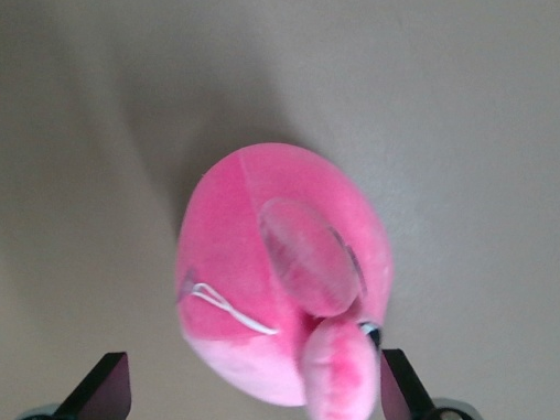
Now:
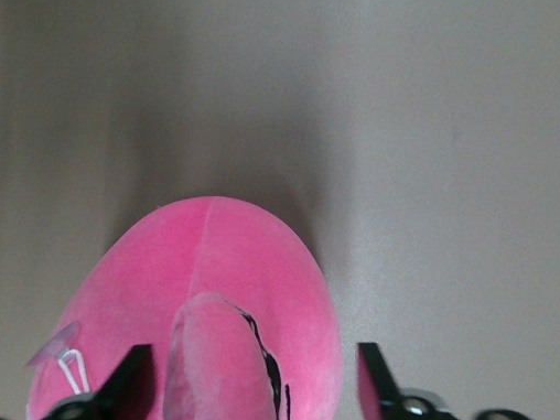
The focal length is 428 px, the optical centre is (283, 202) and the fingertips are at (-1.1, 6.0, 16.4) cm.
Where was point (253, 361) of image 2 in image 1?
[316, 218]
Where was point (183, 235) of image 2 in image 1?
[233, 182]
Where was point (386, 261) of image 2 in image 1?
[387, 143]
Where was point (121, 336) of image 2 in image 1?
[226, 260]
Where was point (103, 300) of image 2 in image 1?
[201, 246]
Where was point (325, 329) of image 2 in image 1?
[358, 202]
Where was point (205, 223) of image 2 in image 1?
[243, 168]
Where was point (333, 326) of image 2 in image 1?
[364, 200]
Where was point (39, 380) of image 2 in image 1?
[184, 313]
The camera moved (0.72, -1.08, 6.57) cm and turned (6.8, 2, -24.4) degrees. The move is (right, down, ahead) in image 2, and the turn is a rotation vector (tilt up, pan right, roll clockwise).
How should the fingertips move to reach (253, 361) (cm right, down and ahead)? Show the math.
Match in image 1: (316, 218)
Lens distortion: small
Corrected for the turn = (316, 218) rotated by (-6.8, -2, 24.4) degrees = (281, 277)
Shift in y = 277 − 361 = -84 px
Pixels from centre = 277 − 202 = 75 px
Depth = (focal length × move down − pixels from centre × move ahead) ÷ shift = (428 × (-1.08) − 75 × 6.57) ÷ (-84) = (-462.24 − 492.75) ÷ (-84) = -954.99 ÷ (-84) = 11.4 cm
Right of the camera = (x − centre x) × depth ÷ focal length = (253 − 283) × 11.4 ÷ 428 = -0.8 cm
Down from the camera = (y − centre y) × depth ÷ focal length = (361 − 202) × 11.4 ÷ 428 = 4.2 cm
From the fingertips = (right, down, depth) − fingertips = (-0.8, 4.2, 11.4) − (-1.1, 6.0, 16.4) = (0.3, -1.8, -5.0) cm
Would closing now pinch that exact spot? no
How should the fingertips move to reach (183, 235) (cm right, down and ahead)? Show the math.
Match in image 1: (233, 182)
Lens distortion: small
Corrected for the turn = (233, 182) rotated by (-6.8, -2, 24.4) degrees = (220, 209)
Shift in x = 220 − 183 = 37 px
Pixels from centre = 220 − 283 = -63 px
Depth = (focal length × move right − pixels from centre × move ahead) ÷ shift = (428 × 0.72 − (-63) × 6.57) ÷ 37 = (308.16 − (-413.91)) ÷ 37 = 722.07 ÷ 37 = 19.5 cm
Right of the camera = (x − centre x) × depth ÷ focal length = (183 − 283) × 19.5 ÷ 428 = -4.6 cm
Down from the camera = (y − centre y) × depth ÷ focal length = (235 − 202) × 19.5 ÷ 428 = 1.5 cm
From the fingertips = (right, down, depth) − fingertips = (-4.6, 1.5, 19.5) − (-1.1, 6.0, 16.4) = (-3.5, -4.5, 3.1) cm
Would closing now pinch that exact spot? no
